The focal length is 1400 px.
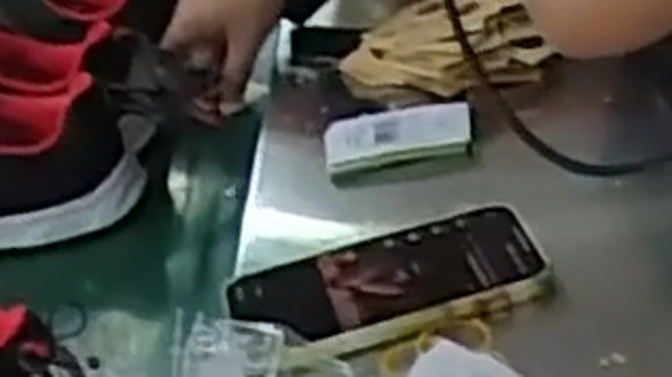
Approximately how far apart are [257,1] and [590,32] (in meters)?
0.425

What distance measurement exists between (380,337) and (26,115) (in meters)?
0.331

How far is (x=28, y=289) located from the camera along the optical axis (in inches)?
33.55

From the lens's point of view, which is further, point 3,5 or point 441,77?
point 3,5

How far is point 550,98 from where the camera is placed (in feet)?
2.688

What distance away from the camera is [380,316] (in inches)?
24.55

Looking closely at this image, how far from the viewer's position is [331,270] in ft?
2.215

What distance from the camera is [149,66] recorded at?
904 mm

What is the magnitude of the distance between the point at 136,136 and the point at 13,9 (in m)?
0.183

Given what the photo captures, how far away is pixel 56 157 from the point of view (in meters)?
0.829

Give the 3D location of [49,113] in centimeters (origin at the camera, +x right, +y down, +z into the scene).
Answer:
(-17.2, -4.6, 86.0)

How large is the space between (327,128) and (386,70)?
2.55 inches

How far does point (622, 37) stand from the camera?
551 mm

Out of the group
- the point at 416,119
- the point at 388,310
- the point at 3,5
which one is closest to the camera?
the point at 388,310

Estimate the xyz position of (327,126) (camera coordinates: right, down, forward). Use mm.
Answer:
(-5, -37, 835)

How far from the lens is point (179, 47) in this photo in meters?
0.965

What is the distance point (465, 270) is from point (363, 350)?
0.071m

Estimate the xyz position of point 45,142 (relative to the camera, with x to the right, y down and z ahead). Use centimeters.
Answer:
(-16.6, -2.6, 82.1)

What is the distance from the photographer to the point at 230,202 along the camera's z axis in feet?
2.826

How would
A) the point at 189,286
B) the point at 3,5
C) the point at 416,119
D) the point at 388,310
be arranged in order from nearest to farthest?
the point at 388,310
the point at 416,119
the point at 189,286
the point at 3,5

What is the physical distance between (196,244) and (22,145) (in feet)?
0.399

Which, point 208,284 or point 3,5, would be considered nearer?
point 208,284

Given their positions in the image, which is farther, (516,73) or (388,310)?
(516,73)
